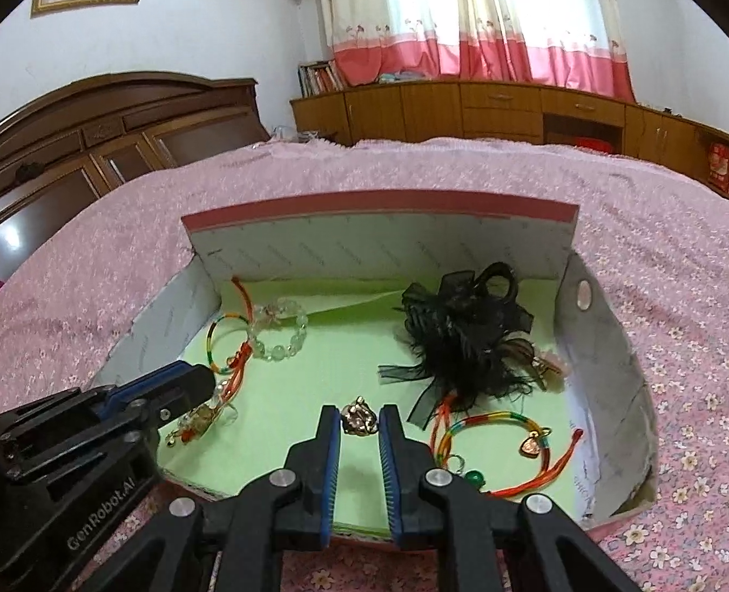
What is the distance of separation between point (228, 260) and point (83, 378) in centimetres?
17.7

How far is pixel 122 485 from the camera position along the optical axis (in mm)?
68

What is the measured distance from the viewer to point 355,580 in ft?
0.310

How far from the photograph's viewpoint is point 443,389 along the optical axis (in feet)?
0.547

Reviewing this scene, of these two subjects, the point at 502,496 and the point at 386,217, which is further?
the point at 386,217

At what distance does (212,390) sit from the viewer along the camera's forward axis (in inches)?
5.82

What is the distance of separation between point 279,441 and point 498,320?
0.126m

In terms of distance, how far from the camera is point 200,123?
121.1 centimetres

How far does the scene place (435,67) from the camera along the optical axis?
1850 millimetres

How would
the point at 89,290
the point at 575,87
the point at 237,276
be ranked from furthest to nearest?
1. the point at 575,87
2. the point at 89,290
3. the point at 237,276

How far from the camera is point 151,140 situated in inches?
38.26

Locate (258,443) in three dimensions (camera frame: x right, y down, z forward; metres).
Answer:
(-0.055, 0.076, 0.154)

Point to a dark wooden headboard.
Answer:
[87,136]

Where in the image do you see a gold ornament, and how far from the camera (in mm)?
[359, 420], 120 mm

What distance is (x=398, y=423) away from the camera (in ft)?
0.340

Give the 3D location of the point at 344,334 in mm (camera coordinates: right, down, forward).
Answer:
(-13, 25, 216)

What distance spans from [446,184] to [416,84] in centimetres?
181.1

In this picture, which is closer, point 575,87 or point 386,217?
point 386,217

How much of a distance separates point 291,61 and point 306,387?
2576 mm
